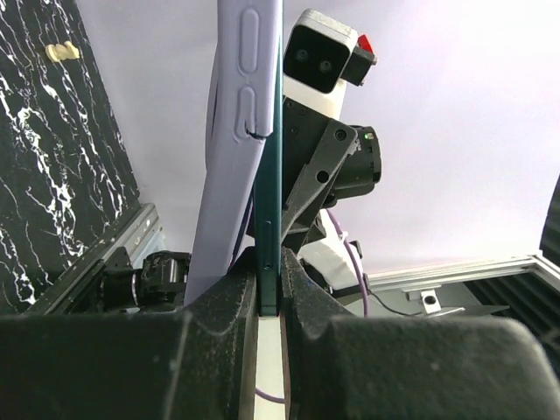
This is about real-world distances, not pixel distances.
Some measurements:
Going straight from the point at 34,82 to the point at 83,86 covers 12.8 centimeters.
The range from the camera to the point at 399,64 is 65.6 centimeters.
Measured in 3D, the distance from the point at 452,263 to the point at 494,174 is 24.8 centimeters.
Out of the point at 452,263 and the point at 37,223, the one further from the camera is the point at 452,263.
